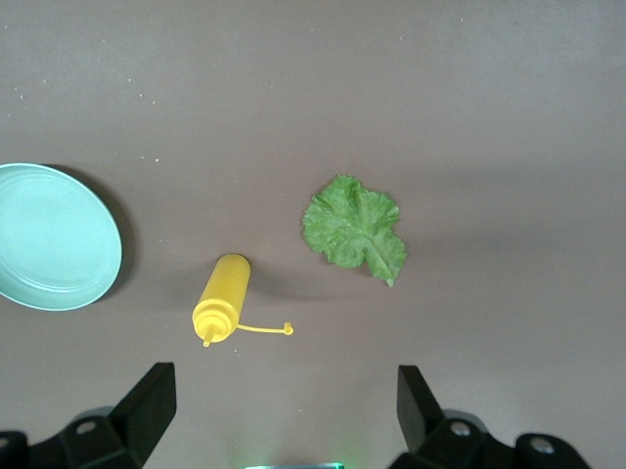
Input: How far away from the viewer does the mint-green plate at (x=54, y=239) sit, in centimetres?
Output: 49.8 centimetres.
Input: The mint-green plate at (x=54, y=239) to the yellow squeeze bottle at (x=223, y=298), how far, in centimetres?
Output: 27.7 centimetres.
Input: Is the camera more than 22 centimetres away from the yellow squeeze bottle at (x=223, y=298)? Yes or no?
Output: Yes.
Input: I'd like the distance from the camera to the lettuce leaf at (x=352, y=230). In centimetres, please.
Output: 49.7 centimetres.
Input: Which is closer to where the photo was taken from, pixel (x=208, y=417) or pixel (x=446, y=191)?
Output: Pixel (x=446, y=191).
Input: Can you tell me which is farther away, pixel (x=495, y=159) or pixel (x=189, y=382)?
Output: Pixel (x=189, y=382).
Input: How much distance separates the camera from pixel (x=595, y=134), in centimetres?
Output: 47.5 centimetres.
